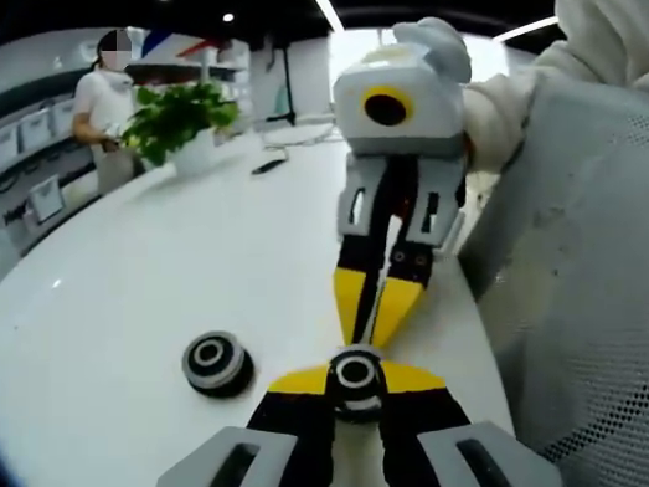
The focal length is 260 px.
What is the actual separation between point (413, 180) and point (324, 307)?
110 mm

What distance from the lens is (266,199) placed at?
416 millimetres

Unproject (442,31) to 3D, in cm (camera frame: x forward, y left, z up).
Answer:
(9.9, -6.1, 11.7)

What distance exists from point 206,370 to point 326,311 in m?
0.096

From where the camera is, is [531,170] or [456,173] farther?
[531,170]

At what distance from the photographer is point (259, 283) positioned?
225 millimetres

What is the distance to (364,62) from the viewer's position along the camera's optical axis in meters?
0.116

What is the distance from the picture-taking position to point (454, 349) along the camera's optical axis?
0.460 ft

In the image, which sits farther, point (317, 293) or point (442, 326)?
point (317, 293)

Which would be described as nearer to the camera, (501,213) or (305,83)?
(501,213)

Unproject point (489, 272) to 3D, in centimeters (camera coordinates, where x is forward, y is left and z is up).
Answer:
(20.5, -14.9, -2.7)

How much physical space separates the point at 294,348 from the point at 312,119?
3.224m

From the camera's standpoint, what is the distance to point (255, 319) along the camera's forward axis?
0.187 meters

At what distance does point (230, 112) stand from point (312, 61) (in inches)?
185.15

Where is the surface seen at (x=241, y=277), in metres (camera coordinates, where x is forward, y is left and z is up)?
(0.235, 0.078, -0.031)

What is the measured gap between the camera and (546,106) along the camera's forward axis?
0.467ft

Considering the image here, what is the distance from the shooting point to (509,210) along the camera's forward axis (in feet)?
0.606

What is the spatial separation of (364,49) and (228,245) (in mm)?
5221

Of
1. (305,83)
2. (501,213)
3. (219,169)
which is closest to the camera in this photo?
(501,213)

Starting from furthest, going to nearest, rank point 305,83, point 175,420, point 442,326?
point 305,83
point 442,326
point 175,420

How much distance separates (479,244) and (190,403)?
0.263m

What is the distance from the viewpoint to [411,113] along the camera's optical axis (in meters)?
0.121

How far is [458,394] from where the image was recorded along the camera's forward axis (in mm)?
114
